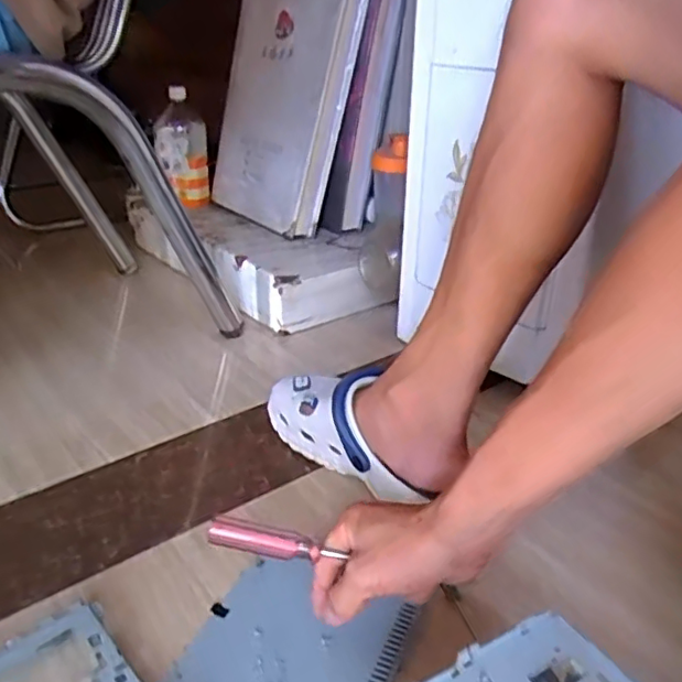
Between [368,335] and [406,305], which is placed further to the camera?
[368,335]

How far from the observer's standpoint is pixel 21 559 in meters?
0.55

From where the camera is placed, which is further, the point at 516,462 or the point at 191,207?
the point at 191,207

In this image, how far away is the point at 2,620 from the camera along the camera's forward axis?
0.50 metres

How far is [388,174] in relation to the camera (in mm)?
1087

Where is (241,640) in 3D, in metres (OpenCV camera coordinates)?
(-0.077, 0.233, 0.479)

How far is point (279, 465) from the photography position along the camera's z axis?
2.262 ft

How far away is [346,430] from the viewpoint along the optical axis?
60.7cm

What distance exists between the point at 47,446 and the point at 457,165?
1.876ft

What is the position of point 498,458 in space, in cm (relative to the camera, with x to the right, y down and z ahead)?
(9.8, 7.4, 39.2)

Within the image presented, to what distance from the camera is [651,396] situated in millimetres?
342

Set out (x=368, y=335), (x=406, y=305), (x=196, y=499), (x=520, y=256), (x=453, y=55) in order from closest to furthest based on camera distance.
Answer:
(x=520, y=256) < (x=196, y=499) < (x=453, y=55) < (x=406, y=305) < (x=368, y=335)

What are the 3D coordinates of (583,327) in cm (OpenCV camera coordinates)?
(13.6, -0.7, 35.8)

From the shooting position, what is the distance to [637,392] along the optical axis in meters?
0.35

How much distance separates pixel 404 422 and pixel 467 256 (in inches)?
6.10

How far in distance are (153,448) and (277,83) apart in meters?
0.67

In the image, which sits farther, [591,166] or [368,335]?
[368,335]

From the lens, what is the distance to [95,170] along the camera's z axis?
1.63 m

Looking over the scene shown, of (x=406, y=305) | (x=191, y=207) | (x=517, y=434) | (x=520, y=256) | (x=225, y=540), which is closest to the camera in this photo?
(x=517, y=434)

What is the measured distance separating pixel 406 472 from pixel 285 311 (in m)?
0.42

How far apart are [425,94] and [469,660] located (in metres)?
0.67

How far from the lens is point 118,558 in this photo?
56.0 centimetres

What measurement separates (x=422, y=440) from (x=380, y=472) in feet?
0.21
